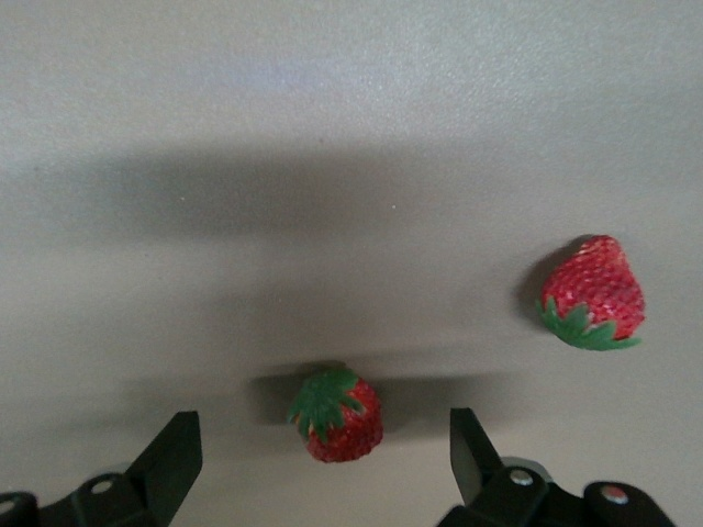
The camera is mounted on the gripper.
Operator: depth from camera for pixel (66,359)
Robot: Roughly 158 millimetres.
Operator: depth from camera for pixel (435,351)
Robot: Roughly 157 millimetres.
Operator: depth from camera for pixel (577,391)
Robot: Roughly 163 millimetres.
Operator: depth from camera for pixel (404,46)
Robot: Roughly 127 millimetres.
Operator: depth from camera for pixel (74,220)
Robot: Roughly 142 millimetres.
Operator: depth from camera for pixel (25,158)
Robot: Roughly 136 millimetres.
